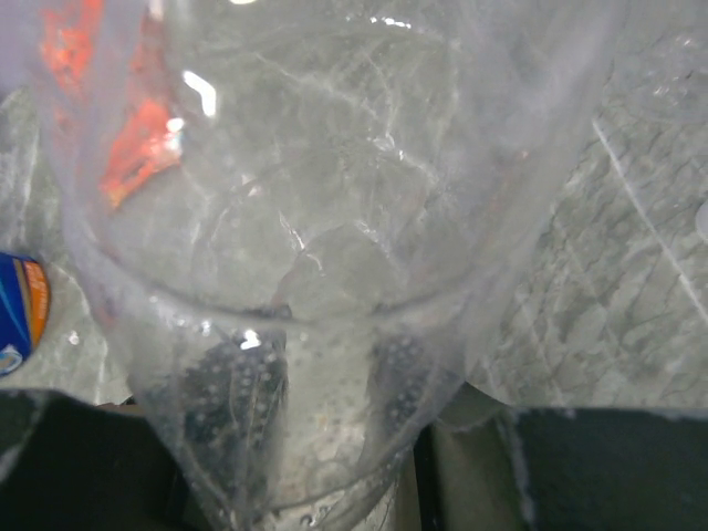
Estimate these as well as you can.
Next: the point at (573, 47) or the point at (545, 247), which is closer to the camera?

The point at (545, 247).

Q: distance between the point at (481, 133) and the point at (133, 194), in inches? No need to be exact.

About 10 inches.

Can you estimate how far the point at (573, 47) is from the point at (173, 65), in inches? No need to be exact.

About 12 inches.

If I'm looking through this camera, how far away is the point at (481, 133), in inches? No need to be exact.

About 12 inches.

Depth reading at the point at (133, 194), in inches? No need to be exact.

About 13 inches.

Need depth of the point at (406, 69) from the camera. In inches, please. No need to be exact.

About 12 inches.

